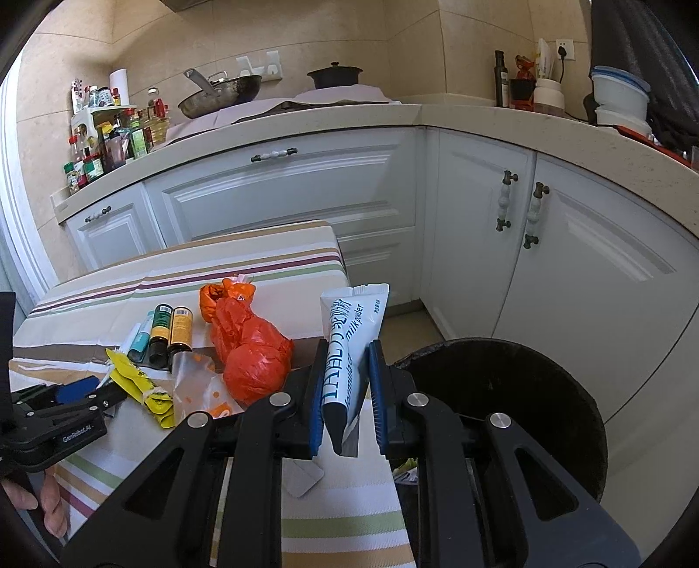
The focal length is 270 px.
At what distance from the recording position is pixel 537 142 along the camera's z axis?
293 millimetres

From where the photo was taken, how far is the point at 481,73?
0.60 metres

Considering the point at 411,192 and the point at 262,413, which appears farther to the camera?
the point at 411,192

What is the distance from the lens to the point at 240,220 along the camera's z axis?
69.1cm

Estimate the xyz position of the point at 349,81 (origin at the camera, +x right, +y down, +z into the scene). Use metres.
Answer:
(-0.004, -0.685, 0.736)

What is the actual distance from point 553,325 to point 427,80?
847 millimetres

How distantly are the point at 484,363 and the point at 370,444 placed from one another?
0.655 feet

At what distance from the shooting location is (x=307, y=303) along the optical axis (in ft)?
0.81

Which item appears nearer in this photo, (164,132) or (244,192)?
(244,192)

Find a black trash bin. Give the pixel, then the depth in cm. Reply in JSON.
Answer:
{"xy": [516, 393], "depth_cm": 26.5}

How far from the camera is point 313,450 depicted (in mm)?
64

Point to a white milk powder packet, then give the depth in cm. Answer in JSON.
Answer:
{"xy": [349, 336], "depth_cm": 12.1}

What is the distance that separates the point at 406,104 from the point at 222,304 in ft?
2.20

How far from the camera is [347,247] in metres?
0.82

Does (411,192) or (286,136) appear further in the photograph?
(411,192)

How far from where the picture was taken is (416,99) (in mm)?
819

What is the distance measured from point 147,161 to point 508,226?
2.820ft

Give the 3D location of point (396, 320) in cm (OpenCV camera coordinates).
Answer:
(18.0, 15.0, 104.1)

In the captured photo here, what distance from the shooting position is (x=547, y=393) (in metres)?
0.23
